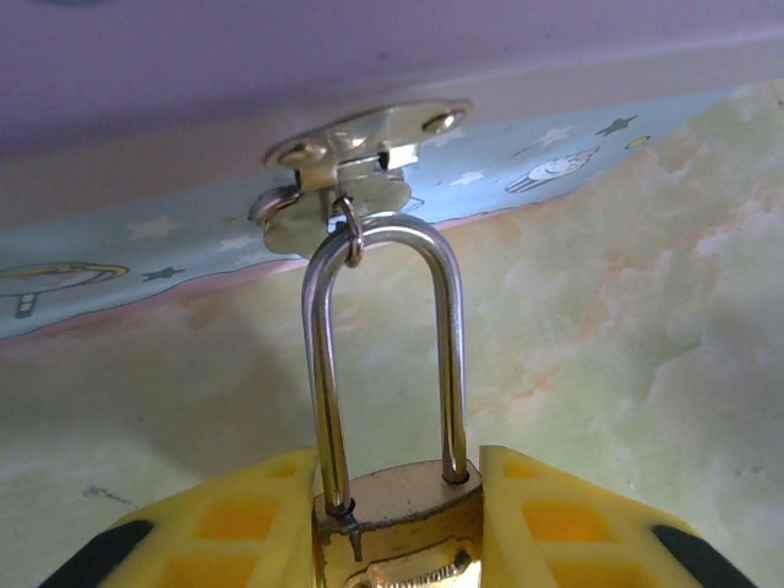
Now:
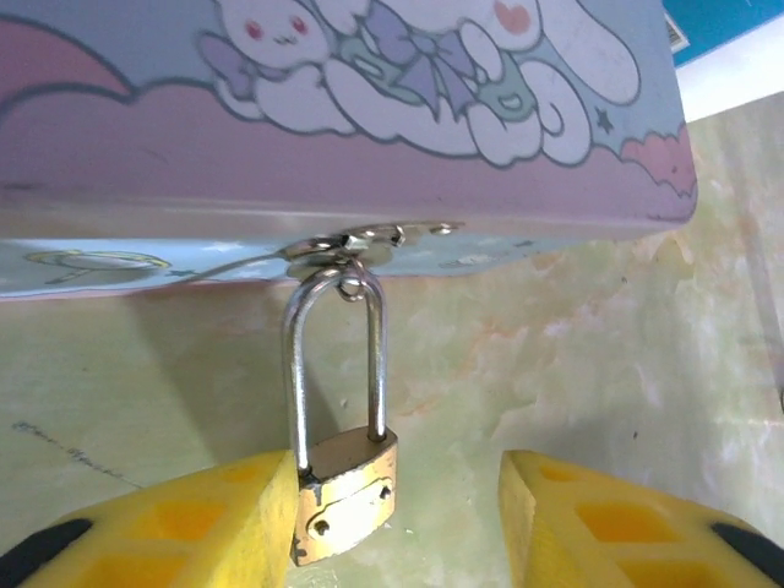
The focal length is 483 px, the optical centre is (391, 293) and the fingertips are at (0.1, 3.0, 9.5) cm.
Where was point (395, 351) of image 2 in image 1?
[494, 321]
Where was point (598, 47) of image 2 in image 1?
out of view
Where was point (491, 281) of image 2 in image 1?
[606, 202]
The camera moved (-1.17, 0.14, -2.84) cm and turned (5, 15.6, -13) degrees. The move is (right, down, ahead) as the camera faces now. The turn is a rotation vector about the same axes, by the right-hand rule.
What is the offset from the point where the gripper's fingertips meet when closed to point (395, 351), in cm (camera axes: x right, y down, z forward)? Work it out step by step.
Match in image 1: (494, 321)
Lens distortion: small
With the camera's turn undone = (494, 321) rotated by (-5, -15.6, 13) degrees = (349, 370)
Shift in x = 349 − 395 = -46 px
Pixels from centre = 349 − 391 = -42 px
Depth = (focal length × move right − pixels from centre × move ahead) ÷ shift = (483 × (-1.17) − (-42) × (-2.84)) ÷ (-46) = (-565.11 − 119.28) ÷ (-46) = -684.39 ÷ (-46) = 14.9 cm
Right of the camera = (x − centre x) × depth ÷ focal length = (395 − 391) × 14.9 ÷ 483 = 0.1 cm
Down from the camera = (y − centre y) × depth ÷ focal length = (351 − 293) × 14.9 ÷ 483 = 1.8 cm
Offset = (right, down, depth) − fingertips = (0.1, 1.8, 14.9) − (0.1, 3.0, 9.5) = (0.0, -1.2, 5.4) cm
Would closing now pinch that exact spot? no
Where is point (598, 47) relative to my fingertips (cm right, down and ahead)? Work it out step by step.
Match in image 1: out of view, so can't triangulate
Depth ≈ 10.3 cm
Right of the camera = (x − centre x) × depth ÷ focal length = (598 − 391) × 10.3 ÷ 483 = 4.4 cm
Down from the camera = (y − centre y) × depth ÷ focal length = (47 − 293) × 10.3 ÷ 483 = -5.2 cm
Offset = (right, down, depth) − fingertips = (4.4, -5.2, 10.3) − (0.1, 3.0, 9.5) = (4.3, -8.2, 0.8) cm
Would closing now pinch that exact spot? no
